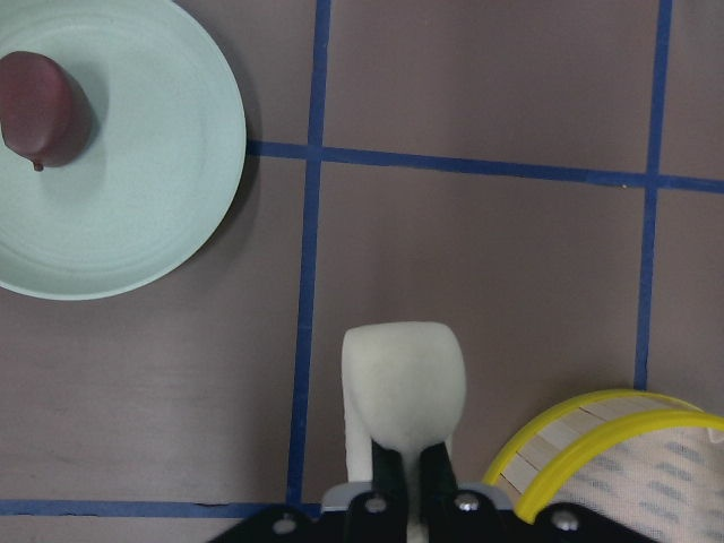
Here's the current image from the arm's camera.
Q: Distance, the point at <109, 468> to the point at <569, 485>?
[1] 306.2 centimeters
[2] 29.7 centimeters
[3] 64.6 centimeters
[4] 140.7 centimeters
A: 2
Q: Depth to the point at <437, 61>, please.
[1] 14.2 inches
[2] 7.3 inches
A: 1
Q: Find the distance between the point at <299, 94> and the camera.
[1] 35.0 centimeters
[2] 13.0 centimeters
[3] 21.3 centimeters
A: 1
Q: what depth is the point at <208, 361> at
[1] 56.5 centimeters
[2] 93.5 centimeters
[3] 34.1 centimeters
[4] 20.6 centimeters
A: 3
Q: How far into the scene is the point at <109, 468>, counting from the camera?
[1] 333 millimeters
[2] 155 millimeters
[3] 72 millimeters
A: 1
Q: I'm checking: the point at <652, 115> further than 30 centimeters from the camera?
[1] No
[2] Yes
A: 2
